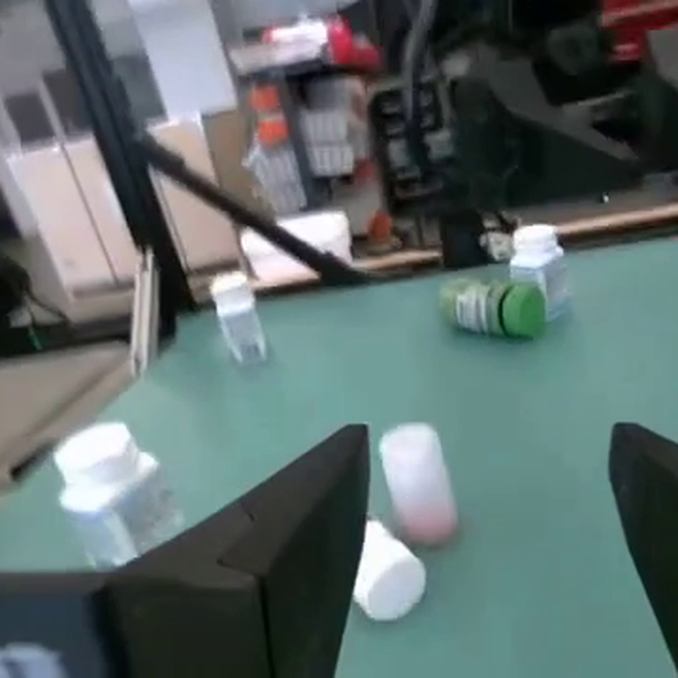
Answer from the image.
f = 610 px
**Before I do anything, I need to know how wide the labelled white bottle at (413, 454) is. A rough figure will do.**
3 centimeters

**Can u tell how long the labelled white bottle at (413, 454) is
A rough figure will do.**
7 centimeters

